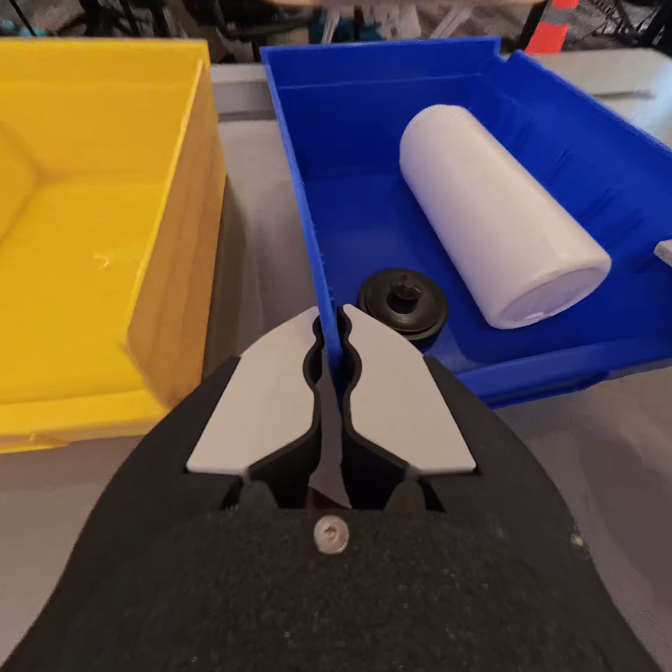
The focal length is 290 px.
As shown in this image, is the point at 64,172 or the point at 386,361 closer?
the point at 386,361

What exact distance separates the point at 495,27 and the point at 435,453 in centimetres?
386.8

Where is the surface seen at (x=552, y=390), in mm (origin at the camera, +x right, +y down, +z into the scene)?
(119, 30, 162)

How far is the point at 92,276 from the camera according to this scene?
24.0 cm

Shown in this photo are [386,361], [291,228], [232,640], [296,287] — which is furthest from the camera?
[291,228]

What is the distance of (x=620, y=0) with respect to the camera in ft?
9.448

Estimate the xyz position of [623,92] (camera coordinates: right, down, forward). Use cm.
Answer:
(43.6, -36.9, 44.0)

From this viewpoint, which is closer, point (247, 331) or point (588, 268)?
point (588, 268)

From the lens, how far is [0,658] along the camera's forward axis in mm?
135

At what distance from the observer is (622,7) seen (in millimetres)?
2707

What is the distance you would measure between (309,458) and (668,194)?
0.237m

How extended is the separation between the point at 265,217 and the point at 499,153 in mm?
201

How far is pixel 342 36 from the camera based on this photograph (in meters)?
1.589

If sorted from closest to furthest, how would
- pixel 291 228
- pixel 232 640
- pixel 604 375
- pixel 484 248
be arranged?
pixel 232 640 → pixel 604 375 → pixel 484 248 → pixel 291 228

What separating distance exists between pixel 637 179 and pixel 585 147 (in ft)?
0.141

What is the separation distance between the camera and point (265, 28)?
1229mm

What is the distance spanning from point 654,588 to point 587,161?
252 millimetres

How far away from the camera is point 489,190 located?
19.7cm

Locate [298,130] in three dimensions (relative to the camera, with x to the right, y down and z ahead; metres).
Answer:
(-0.036, -0.195, 0.274)

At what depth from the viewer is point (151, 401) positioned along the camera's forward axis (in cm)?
14.2

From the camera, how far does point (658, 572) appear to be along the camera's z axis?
0.157 meters

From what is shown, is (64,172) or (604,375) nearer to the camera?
(604,375)

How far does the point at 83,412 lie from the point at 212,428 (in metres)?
0.113
